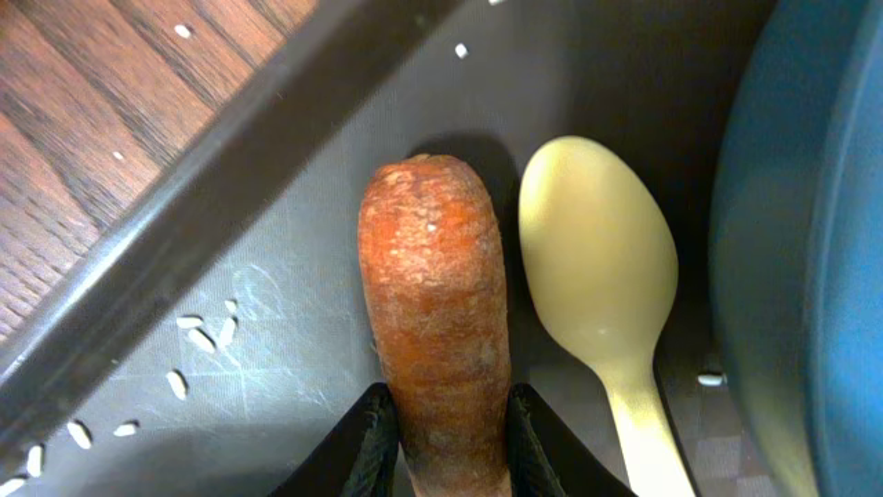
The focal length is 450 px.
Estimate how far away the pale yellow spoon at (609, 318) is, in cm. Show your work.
True size ~ 2.9 cm
Edges: (546, 329), (670, 309)
Apparent size = sqrt((670 - 546)**2 + (329 - 309)**2) = 126 px
Distance = focal length * true size / apparent size = 450 * 2.9 / 126 = 10.4 cm
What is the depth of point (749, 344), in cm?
7.2
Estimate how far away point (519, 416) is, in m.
0.078
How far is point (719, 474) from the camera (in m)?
0.119
